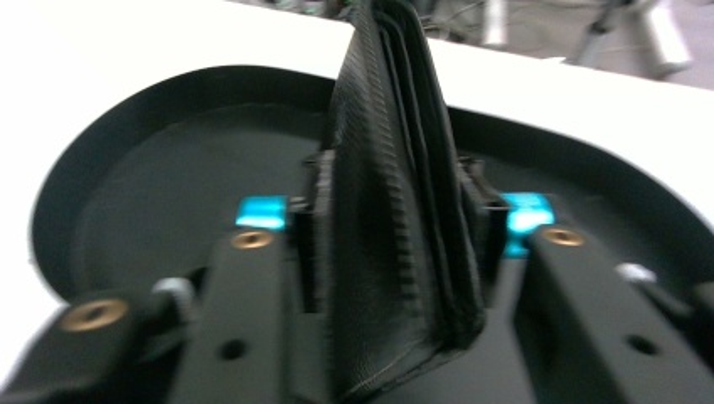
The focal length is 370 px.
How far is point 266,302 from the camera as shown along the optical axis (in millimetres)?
59

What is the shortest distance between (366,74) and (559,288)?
0.061 m

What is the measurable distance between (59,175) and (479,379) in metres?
0.207

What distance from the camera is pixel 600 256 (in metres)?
0.069

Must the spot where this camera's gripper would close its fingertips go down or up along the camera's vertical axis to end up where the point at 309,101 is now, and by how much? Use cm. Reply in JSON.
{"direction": "up", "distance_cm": 6.6}

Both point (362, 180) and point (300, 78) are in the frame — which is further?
point (300, 78)

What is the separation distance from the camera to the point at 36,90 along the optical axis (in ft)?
0.834

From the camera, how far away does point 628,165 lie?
0.162 metres

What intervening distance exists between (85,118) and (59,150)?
28mm

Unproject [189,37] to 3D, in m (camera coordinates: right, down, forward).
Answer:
(-0.131, -0.128, 0.285)

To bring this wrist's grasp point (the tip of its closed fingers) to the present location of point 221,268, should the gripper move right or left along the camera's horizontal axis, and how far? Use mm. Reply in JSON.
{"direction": "left", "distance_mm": 34}

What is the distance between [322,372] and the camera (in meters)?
0.137

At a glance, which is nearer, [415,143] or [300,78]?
[415,143]

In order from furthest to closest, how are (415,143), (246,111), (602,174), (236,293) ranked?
(246,111) > (602,174) > (415,143) > (236,293)

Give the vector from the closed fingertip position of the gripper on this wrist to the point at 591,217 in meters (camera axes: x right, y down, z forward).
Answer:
(0.104, 0.001, 0.062)

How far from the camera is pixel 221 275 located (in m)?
0.066

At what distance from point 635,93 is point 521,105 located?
0.080 metres

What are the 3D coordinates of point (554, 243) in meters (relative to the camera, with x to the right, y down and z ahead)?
(0.040, 0.008, 0.073)

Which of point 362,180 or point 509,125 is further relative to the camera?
point 509,125

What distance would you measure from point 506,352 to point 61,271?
0.605 ft

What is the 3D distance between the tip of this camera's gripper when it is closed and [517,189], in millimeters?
103

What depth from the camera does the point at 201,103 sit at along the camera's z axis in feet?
0.727

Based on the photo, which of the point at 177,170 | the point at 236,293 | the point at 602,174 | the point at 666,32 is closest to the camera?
the point at 236,293

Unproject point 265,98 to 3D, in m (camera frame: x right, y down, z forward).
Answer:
(-0.056, -0.064, 0.225)

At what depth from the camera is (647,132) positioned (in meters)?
0.221

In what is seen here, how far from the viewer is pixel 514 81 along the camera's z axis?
0.266m

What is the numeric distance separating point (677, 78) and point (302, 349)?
1656 mm
